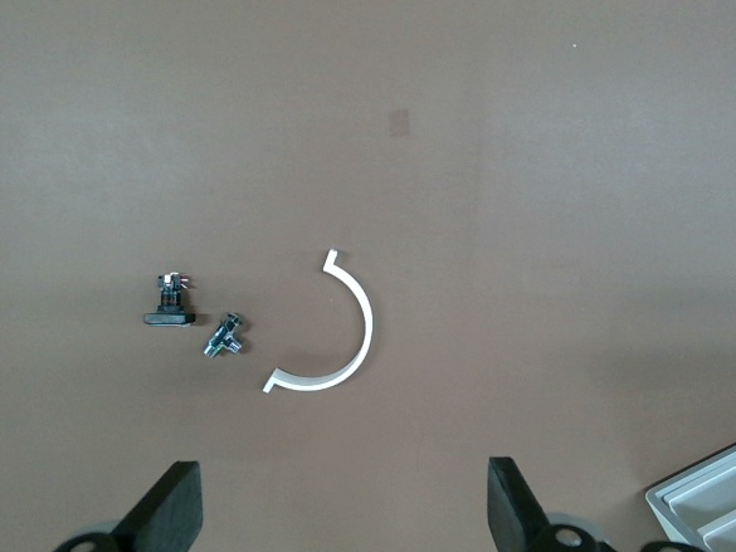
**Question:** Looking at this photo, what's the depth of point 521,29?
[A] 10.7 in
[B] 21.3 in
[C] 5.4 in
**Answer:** [B] 21.3 in

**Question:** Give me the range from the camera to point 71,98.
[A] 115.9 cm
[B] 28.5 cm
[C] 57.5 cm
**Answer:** [C] 57.5 cm

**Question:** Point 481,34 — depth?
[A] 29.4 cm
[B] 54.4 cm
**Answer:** [B] 54.4 cm

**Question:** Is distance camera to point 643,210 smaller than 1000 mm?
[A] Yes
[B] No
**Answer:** [A] Yes

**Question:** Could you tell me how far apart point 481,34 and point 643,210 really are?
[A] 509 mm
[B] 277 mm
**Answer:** [B] 277 mm

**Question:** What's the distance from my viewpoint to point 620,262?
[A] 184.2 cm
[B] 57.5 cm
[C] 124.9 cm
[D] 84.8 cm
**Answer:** [B] 57.5 cm

